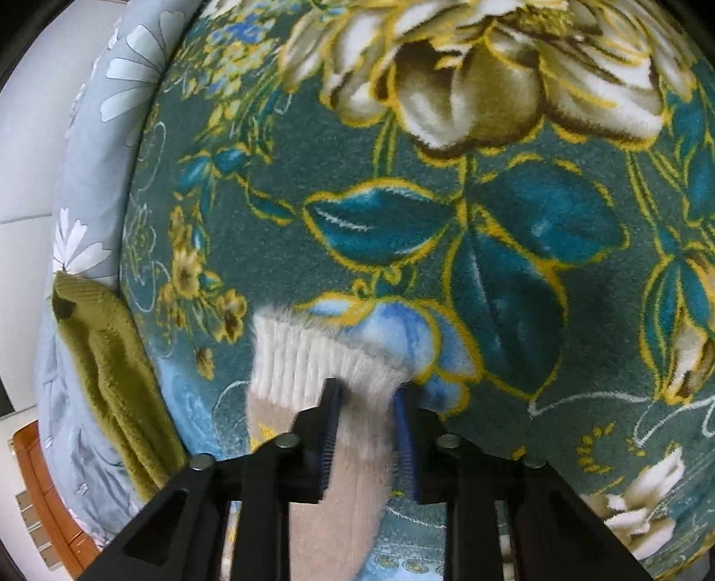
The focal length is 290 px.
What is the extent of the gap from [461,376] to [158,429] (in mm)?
314

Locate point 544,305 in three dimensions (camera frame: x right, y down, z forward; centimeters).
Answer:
(6.6, 0.4, 8.5)

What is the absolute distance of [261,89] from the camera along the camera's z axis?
12.9 centimetres

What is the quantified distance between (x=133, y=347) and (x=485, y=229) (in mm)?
339

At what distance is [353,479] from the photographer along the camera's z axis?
0.129m

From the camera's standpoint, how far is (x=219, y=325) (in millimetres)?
167

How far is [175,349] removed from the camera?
0.206m

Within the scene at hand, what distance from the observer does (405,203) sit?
10.4cm

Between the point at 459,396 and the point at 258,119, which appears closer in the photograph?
the point at 459,396

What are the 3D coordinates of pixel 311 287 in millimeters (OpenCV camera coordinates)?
(-21, -2, 129)

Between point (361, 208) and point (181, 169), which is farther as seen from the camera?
point (181, 169)

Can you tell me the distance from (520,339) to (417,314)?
0.134 ft

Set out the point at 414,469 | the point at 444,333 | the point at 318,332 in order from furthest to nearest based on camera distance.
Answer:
the point at 318,332 → the point at 444,333 → the point at 414,469

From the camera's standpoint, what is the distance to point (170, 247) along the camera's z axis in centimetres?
18.6

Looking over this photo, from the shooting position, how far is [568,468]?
0.274ft

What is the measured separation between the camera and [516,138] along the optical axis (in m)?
0.080

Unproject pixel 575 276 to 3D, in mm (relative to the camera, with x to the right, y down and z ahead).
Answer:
(76, -6, 78)

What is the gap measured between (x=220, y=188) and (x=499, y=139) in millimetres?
149

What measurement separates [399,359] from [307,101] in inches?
5.08

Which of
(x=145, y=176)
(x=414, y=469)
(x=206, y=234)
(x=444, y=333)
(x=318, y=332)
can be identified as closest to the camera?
(x=414, y=469)

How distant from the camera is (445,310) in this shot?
0.103m

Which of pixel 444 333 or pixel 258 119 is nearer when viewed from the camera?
pixel 444 333

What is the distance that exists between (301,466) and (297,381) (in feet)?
0.217
